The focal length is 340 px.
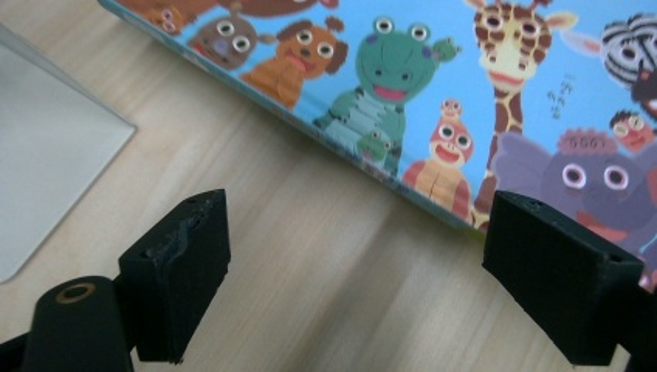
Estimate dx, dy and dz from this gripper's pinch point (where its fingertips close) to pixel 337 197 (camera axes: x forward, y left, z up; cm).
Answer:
(3.8, 0.6, 0.2)

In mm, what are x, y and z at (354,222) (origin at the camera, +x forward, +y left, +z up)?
(149, -11, -16)

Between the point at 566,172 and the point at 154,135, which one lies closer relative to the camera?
the point at 566,172

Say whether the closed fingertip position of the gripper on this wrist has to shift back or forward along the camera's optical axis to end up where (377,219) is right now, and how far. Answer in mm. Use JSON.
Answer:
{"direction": "forward", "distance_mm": 37}

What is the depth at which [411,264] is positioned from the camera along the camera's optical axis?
14.7 centimetres

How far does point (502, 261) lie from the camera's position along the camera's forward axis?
8.8 cm

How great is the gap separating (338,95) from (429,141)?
38 mm

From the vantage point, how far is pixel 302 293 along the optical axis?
5.56 inches

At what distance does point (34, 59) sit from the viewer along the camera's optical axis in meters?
0.138

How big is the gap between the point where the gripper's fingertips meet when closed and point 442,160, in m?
0.037

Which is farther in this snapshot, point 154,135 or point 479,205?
point 154,135

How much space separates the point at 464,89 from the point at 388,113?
3.2 cm

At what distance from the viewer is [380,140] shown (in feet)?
0.402

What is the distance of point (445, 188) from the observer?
4.68 inches

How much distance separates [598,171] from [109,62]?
215mm

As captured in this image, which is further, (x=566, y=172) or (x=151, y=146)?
(x=151, y=146)

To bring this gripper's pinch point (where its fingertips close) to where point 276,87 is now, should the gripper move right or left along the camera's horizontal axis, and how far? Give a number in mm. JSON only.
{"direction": "left", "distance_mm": 29}

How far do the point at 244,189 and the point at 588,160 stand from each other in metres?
0.137

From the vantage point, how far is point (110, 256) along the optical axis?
14.0 cm

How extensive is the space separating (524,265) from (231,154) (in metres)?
0.122

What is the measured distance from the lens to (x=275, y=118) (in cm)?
15.9

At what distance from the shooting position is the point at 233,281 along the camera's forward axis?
0.462ft

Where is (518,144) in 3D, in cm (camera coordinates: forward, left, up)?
(12.4, -7.0, 1.5)

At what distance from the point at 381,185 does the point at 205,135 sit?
0.084m

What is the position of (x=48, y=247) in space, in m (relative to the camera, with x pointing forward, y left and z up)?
(0.139, 0.117, -0.025)
